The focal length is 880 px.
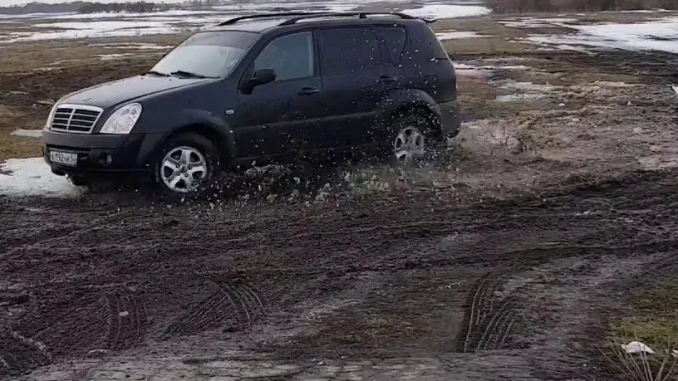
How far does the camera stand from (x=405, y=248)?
7082 millimetres

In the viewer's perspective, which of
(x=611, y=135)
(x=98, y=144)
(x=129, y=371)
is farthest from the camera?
(x=611, y=135)

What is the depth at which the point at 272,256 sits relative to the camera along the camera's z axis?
6922 millimetres

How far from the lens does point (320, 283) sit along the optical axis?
628 centimetres

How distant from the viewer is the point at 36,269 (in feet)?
21.7

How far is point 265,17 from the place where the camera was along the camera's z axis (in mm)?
10234

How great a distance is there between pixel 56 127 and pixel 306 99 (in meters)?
2.61

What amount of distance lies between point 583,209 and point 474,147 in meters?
3.47

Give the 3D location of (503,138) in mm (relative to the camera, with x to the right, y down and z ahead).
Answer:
(2260, -724, 12240)

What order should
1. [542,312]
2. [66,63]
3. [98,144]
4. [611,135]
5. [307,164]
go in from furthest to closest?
[66,63]
[611,135]
[307,164]
[98,144]
[542,312]

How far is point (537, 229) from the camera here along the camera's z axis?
7.60 meters

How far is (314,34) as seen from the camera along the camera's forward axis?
964 cm

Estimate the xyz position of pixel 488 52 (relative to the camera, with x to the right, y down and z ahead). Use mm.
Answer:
(4406, -4063, 26029)

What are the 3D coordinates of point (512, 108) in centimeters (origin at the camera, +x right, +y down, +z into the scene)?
(294, -140, 1508)

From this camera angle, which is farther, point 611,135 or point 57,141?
point 611,135

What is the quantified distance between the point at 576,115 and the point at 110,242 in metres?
8.87

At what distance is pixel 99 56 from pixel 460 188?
22624 mm

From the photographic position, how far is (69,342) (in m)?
5.17

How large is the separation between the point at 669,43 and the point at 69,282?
84.0 feet

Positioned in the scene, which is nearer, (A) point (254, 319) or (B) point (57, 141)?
(A) point (254, 319)

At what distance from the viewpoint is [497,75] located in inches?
784

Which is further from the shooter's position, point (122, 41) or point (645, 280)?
point (122, 41)

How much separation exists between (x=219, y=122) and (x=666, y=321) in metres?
4.88
